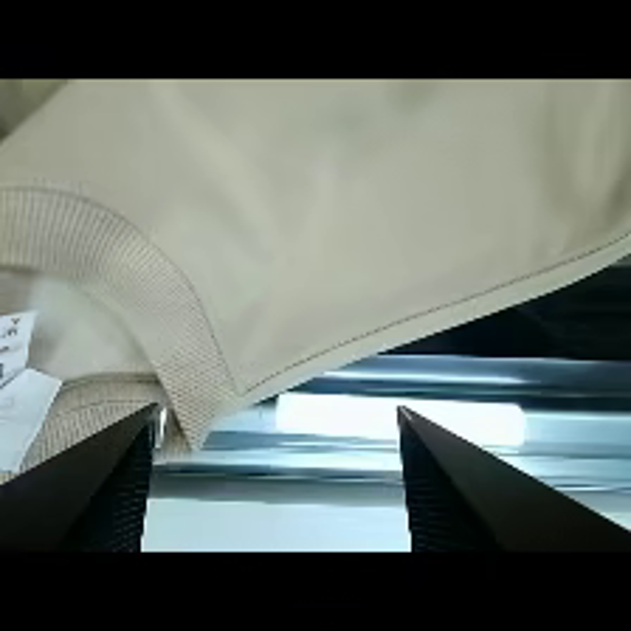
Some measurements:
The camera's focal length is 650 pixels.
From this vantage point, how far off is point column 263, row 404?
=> 28.1 centimetres
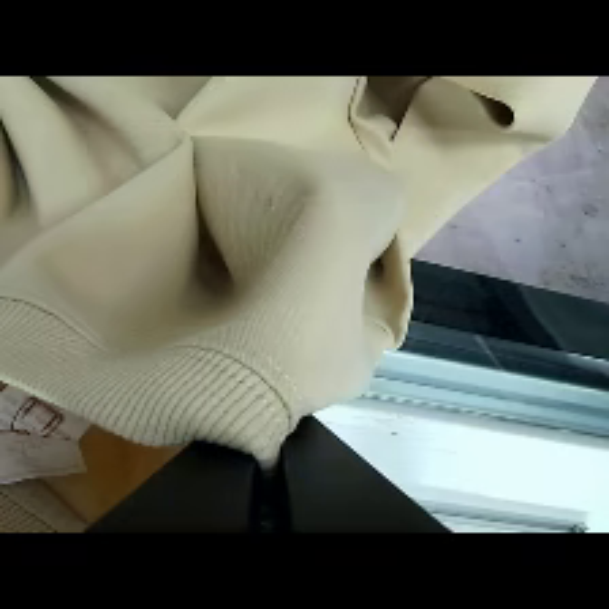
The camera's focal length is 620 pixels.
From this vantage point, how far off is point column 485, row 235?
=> 38.4 centimetres
